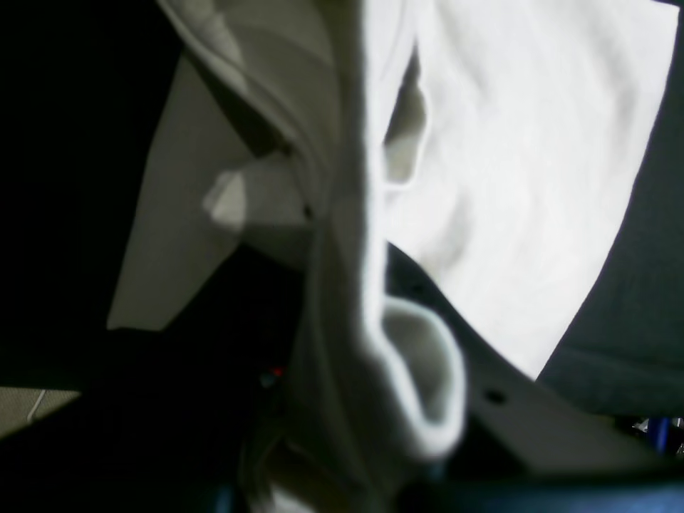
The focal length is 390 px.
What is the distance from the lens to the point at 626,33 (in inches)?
7.91

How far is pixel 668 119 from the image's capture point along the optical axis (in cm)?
25.7

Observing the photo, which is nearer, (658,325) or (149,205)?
(149,205)

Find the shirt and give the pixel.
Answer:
[525,179]

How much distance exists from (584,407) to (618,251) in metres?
0.14

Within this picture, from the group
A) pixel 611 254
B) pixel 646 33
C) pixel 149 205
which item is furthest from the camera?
pixel 611 254

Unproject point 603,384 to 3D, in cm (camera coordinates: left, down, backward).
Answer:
(-21.6, 10.6, -33.4)

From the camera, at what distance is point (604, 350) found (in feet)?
1.03

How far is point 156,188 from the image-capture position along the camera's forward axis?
0.457 ft

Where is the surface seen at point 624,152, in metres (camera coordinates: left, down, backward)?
(-0.154, -0.057, -0.221)

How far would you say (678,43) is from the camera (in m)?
0.24

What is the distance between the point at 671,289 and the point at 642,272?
52 millimetres

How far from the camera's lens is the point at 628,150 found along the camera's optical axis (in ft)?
0.73

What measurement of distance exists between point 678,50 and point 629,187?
0.297 feet

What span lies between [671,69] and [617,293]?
15.0 cm

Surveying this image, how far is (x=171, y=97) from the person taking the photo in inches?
5.33

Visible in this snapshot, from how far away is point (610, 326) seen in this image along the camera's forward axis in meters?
0.31
